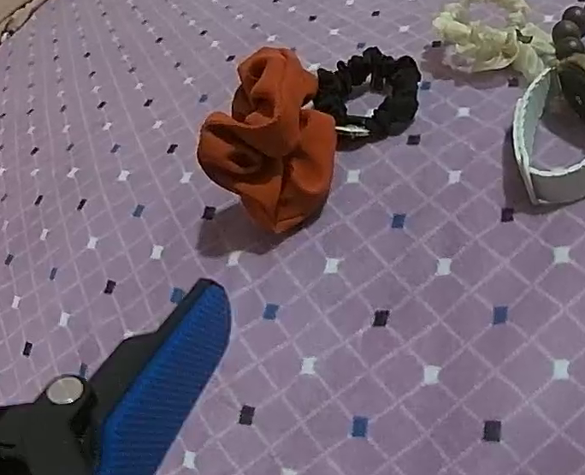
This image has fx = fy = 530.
depth reading for the point at (522,147): 22.3 cm
the point at (446,73) camera depth: 30.4 cm
more distant of the point at (357,365) / the point at (28,7): the point at (28,7)
camera range to the point at (215,168): 23.5 cm
the point at (544,350) z-depth: 18.9 cm
camera-to-point at (565,330) distance: 18.9 cm
the point at (565,330) distance from the point at (544,350): 1.2 cm
